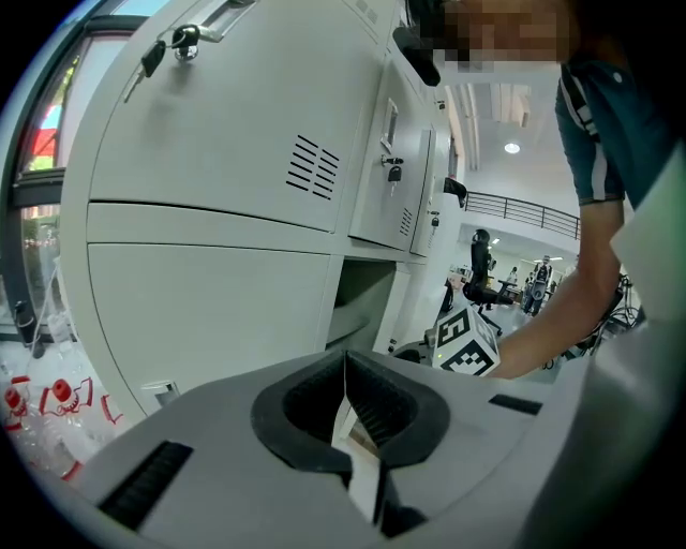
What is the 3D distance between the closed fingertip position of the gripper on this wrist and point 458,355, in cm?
13.3

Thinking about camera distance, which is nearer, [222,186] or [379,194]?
[222,186]

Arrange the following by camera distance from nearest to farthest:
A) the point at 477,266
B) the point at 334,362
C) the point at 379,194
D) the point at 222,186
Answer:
1. the point at 334,362
2. the point at 222,186
3. the point at 379,194
4. the point at 477,266

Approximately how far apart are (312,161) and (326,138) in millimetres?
40

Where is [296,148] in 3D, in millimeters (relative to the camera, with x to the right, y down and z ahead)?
(-52, -137, 150)

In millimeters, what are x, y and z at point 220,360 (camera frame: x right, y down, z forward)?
(-144, 104, 149)

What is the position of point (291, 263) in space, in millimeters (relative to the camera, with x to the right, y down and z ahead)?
(-63, -11, 191)

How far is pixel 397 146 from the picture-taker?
273 millimetres

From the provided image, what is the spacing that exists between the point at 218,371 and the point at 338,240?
0.781 feet

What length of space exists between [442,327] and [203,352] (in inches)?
11.96

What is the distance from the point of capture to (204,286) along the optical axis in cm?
12.4

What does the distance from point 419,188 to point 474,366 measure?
0.457m

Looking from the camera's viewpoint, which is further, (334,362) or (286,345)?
(286,345)

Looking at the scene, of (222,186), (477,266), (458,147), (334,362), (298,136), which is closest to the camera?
(334,362)

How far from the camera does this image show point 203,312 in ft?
0.419

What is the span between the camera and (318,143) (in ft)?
0.545

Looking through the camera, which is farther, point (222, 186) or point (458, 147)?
point (458, 147)

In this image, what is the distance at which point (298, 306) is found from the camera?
0.715ft

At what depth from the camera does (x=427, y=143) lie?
0.392m

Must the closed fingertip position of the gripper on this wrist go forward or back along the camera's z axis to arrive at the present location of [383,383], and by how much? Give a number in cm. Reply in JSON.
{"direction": "back", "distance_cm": 3.8}

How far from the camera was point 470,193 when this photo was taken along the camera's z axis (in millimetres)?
5191

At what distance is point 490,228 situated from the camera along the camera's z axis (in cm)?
477.5

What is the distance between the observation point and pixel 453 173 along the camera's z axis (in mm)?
4330

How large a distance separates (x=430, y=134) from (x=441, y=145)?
0.193 metres

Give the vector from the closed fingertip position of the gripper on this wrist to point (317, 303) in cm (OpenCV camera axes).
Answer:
(-4.7, -0.4, 13.5)

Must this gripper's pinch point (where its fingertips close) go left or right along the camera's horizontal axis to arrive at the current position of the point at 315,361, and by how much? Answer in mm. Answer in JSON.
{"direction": "left", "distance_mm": 24}

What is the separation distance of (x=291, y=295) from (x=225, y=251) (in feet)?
0.317
